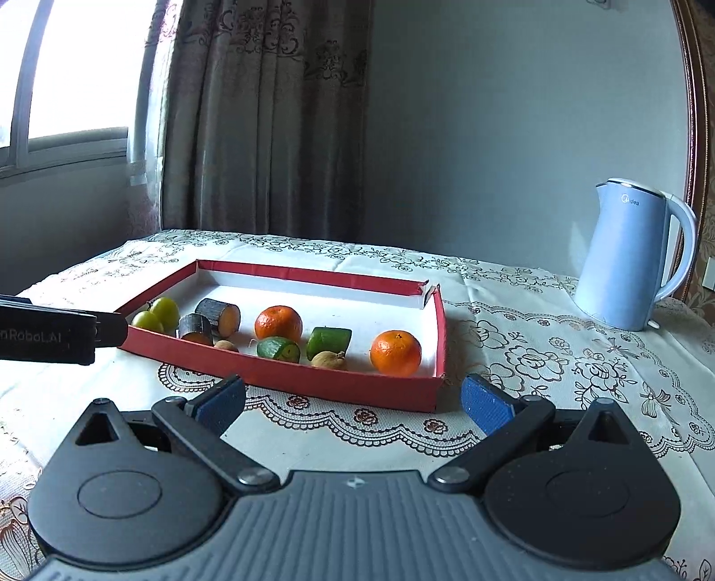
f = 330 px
Does the point at (245, 149) or the point at (290, 168) sit farther from the camera?
A. the point at (290, 168)
B. the point at (245, 149)
A.
400 millimetres — is the point at (163, 56) closer than that to the camera?
A. Yes
B. No
B.
Tell me if the point at (315, 38) is beyond 2000 millimetres from the camera.
A. No
B. Yes
A.
The point at (531, 198) — depth?
A. 985 millimetres
B. 625 millimetres
A.
